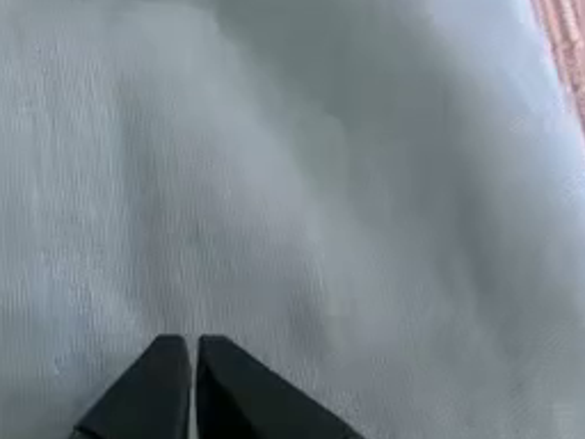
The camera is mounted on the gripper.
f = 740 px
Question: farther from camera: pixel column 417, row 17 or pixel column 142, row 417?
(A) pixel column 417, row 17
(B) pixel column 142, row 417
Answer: A

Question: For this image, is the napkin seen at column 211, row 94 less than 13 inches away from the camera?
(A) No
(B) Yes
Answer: B

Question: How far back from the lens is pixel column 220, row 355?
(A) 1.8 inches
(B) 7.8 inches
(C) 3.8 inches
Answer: C

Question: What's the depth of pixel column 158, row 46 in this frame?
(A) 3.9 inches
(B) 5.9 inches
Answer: B

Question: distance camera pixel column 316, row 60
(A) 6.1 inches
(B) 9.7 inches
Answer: A

